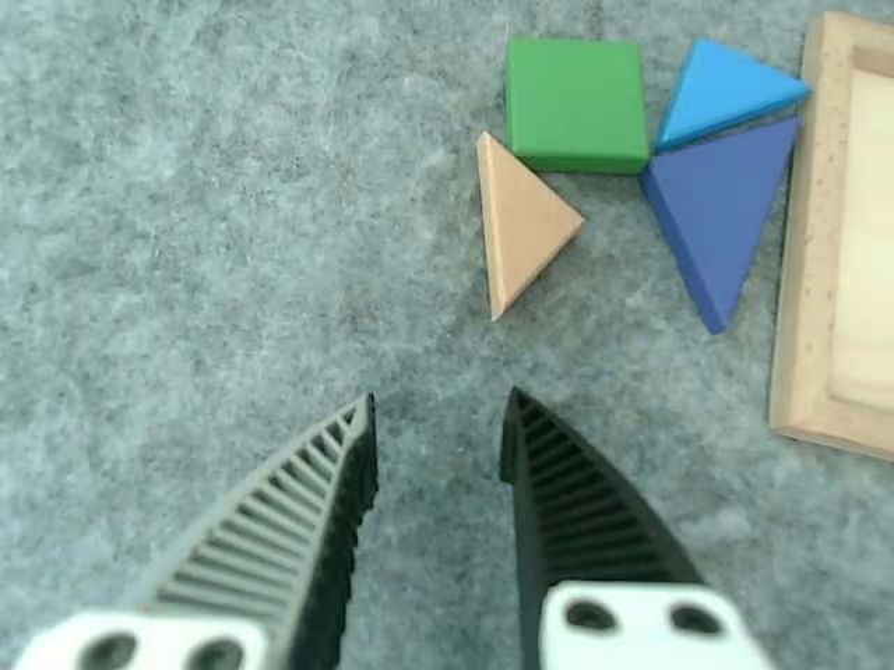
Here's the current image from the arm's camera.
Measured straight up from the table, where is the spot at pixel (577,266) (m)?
0.000 meters

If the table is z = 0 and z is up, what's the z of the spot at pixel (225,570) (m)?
0.056 meters

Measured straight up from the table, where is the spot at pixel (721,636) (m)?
0.075 meters

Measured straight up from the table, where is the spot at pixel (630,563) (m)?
0.062 meters

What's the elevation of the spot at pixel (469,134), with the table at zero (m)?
0.000 meters

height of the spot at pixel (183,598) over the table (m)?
0.062 meters

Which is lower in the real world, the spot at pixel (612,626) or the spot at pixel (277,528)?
the spot at pixel (277,528)

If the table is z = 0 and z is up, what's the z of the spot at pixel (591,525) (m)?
0.055 meters

